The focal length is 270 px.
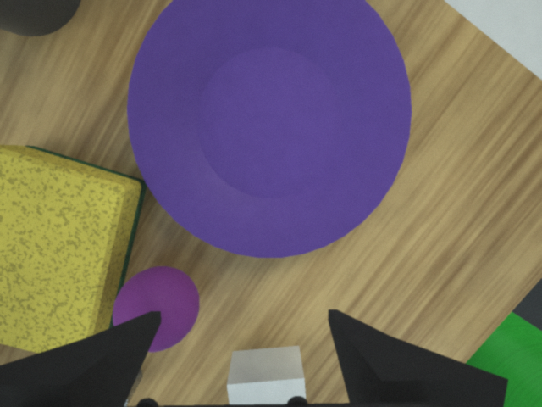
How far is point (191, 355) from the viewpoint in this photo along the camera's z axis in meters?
0.173

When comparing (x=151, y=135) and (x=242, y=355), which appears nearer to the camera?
(x=151, y=135)

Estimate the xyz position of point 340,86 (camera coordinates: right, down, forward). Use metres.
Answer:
(0.036, -0.061, 0.138)

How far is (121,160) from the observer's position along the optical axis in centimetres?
15.0

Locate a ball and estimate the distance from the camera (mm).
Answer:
(162,298), 127 mm

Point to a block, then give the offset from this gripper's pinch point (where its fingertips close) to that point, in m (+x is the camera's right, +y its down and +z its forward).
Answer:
(265, 376), offset (0.009, 0.047, 0.029)

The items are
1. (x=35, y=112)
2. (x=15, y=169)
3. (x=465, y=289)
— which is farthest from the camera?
(x=465, y=289)

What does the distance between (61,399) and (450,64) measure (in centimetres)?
20.7

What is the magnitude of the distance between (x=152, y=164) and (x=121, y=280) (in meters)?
0.074

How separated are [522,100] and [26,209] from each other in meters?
0.264

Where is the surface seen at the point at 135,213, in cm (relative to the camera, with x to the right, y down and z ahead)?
(-7.6, 0.5, 15.0)

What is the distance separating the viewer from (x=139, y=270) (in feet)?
0.532

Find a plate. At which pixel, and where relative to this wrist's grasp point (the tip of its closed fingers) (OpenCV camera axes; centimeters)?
[269, 119], offset (1.1, -9.6, 2.1)

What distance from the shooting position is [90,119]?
0.146 meters

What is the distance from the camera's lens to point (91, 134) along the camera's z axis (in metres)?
0.147

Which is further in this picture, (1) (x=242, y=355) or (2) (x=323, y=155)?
(1) (x=242, y=355)

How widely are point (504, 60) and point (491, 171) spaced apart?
0.059 metres

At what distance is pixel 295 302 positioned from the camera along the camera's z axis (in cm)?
16.7

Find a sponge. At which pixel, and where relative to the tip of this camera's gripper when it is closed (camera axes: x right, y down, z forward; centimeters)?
(62, 246), offset (-9.1, -3.0, 0.9)

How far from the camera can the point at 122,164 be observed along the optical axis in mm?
150

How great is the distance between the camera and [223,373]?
17.6 centimetres
